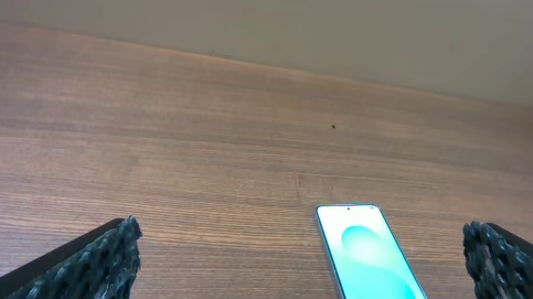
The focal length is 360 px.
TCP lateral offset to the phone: right by 5.2 centimeters
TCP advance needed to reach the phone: 14.5 centimeters
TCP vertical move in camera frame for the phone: down
